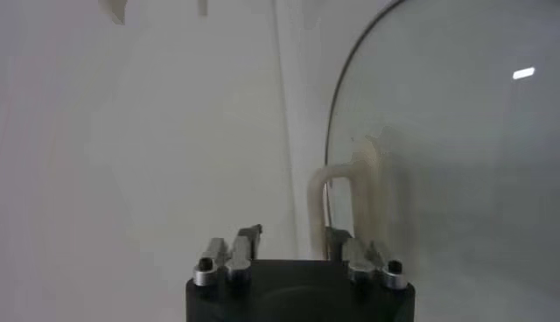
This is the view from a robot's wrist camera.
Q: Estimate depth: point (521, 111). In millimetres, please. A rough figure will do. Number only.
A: 128
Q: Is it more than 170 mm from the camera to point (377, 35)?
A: yes
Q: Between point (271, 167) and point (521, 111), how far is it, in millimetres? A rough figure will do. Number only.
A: 426
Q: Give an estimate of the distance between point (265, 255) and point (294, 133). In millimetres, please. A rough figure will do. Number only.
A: 232
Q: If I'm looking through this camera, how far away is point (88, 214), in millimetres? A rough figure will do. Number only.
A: 487
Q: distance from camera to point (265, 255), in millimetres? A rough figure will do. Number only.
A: 536
